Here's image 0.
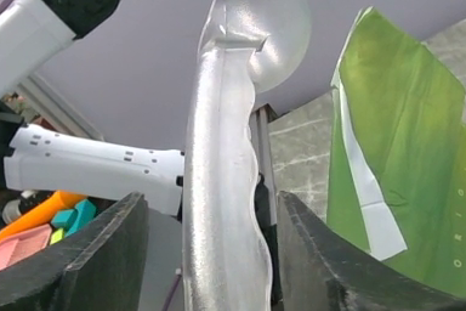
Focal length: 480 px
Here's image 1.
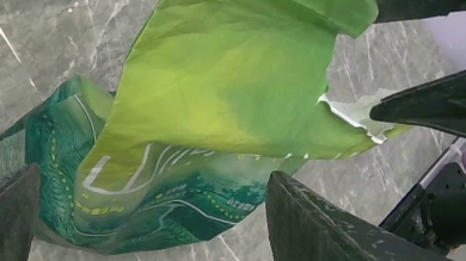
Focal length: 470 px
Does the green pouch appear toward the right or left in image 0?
right
